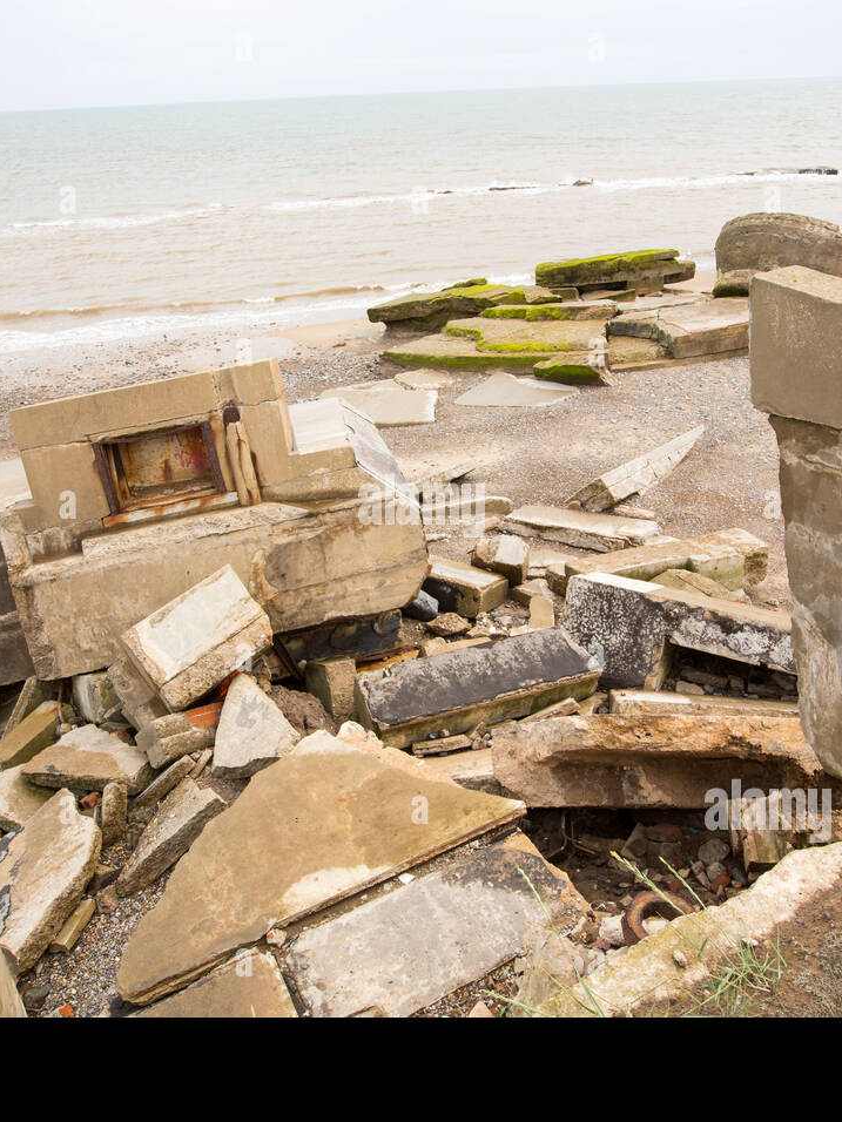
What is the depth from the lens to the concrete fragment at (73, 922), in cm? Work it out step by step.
Edge pixels: (92, 897), (55, 953)
Real size across the line of sight ~ 29.9 cm
Size in pixels = sqrt((92 - 55)**2 + (953 - 897)**2) = 67 px
Focal length ~ 880 px
Depth = focal length * real size / size in pixels = 880 * 29.9 / 67 = 392.7 cm
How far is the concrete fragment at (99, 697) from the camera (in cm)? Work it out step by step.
Edge pixels: (83, 674), (105, 722)
Real size across the line of sight ~ 32.1 cm
Size in pixels = sqrt((105 - 83)**2 + (722 - 674)**2) = 53 px
Depth = focal length * real size / size in pixels = 880 * 32.1 / 53 = 533.0 cm
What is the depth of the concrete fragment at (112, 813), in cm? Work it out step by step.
Edge pixels: (112, 781), (111, 845)
Real size across the line of sight ~ 32.6 cm
Size in pixels = sqrt((112 - 111)**2 + (845 - 781)**2) = 64 px
Depth = focal length * real size / size in pixels = 880 * 32.6 / 64 = 448.2 cm
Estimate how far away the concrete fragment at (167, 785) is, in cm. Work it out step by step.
Edge pixels: (132, 809), (192, 756)
Real size across the line of sight ~ 41.7 cm
Size in pixels = sqrt((192 - 132)**2 + (809 - 756)**2) = 80 px
Depth = focal length * real size / size in pixels = 880 * 41.7 / 80 = 458.7 cm
